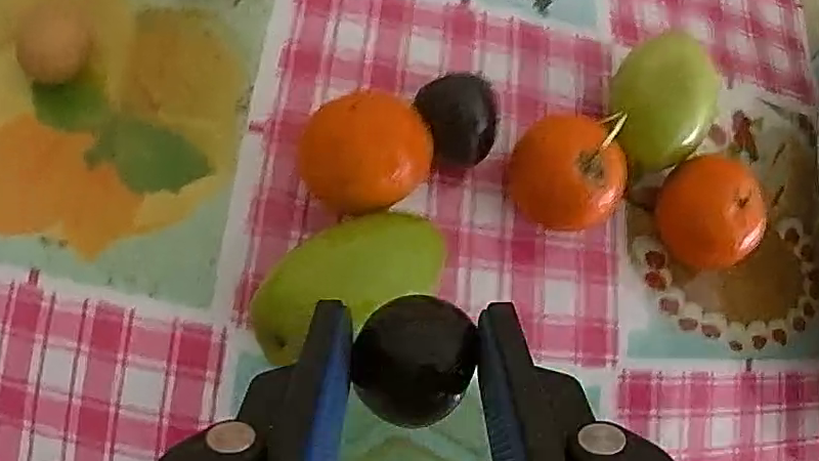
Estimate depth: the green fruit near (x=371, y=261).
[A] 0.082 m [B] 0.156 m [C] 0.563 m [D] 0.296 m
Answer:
B
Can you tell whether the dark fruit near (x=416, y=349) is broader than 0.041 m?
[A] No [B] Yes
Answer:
A
